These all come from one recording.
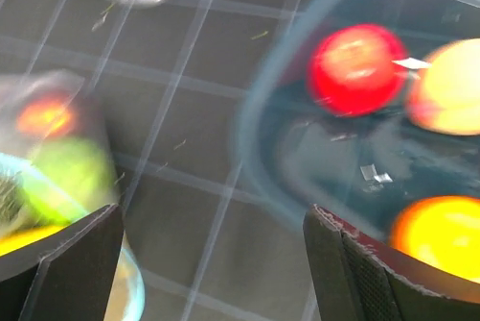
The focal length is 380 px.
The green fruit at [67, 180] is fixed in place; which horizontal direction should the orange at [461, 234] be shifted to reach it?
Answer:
Left
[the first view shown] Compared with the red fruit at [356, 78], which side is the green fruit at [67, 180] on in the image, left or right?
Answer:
Left
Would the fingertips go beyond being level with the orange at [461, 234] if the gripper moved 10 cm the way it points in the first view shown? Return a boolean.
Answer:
True
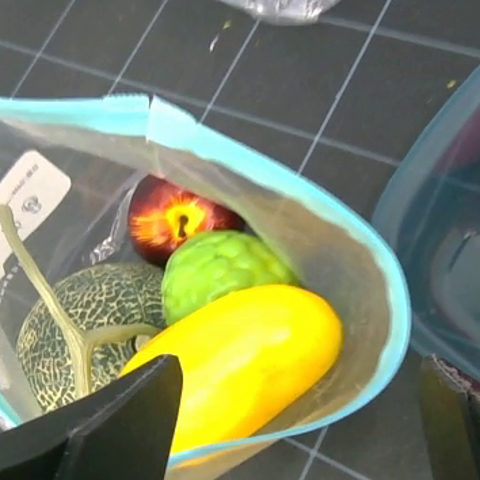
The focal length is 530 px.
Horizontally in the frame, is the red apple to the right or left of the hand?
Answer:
Left
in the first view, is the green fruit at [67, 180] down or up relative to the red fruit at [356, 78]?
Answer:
Down
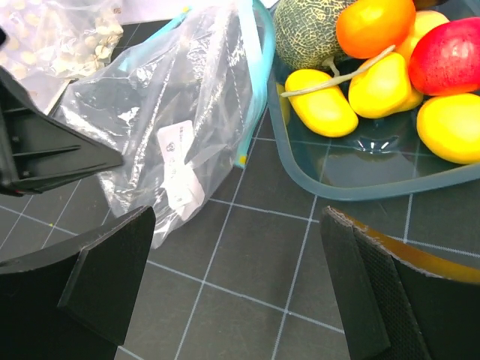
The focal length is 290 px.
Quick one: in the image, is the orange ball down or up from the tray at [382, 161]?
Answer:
Up
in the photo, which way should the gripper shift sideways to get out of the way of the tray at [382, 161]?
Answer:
Left
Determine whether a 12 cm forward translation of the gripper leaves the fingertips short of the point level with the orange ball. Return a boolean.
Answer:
True
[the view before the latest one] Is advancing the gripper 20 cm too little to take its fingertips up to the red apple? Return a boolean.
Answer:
False
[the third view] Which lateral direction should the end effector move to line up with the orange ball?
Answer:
Right
